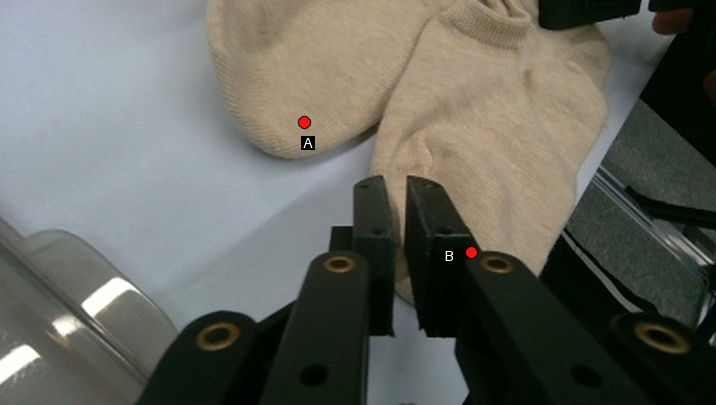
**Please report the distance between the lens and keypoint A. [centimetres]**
11.3 centimeters

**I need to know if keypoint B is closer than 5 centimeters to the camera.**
no

